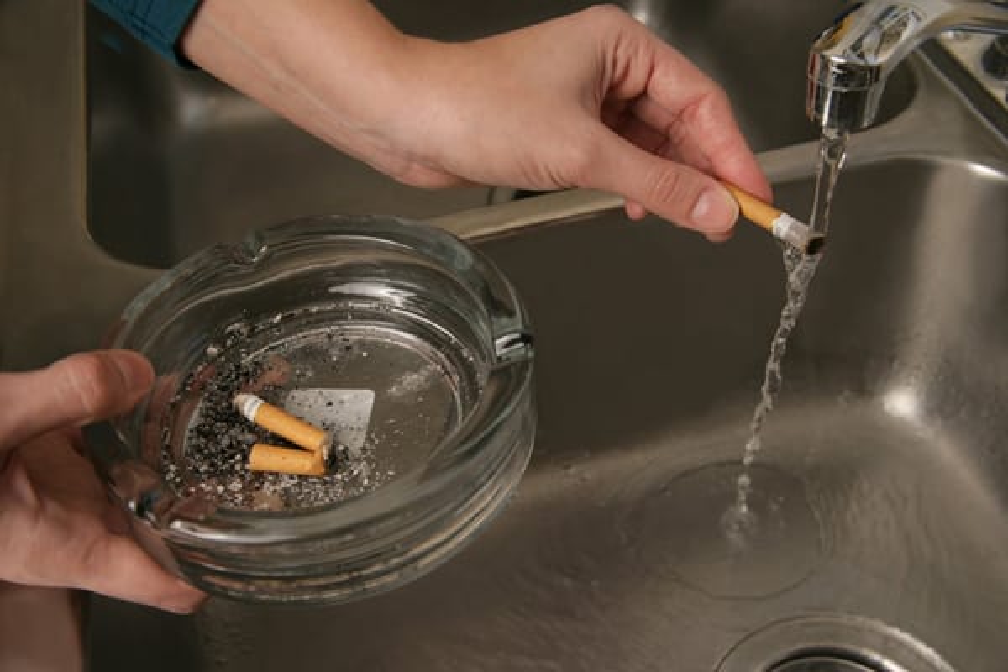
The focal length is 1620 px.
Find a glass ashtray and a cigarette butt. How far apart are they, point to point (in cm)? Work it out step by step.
Glass ashtray: at (341, 375), depth ≈ 56.1 cm
Cigarette butt: at (777, 222), depth ≈ 53.6 cm
Difference in the image plane ≈ 15.5 cm
Depth difference = 56.1 − 53.6 = 2.5 cm
Straight-line distance = √(difference in the image plane² + depth difference²) = √(15.5² + 2.5²) = 15.7 cm
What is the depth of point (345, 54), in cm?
57.7
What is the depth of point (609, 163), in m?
0.55
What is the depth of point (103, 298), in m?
0.60
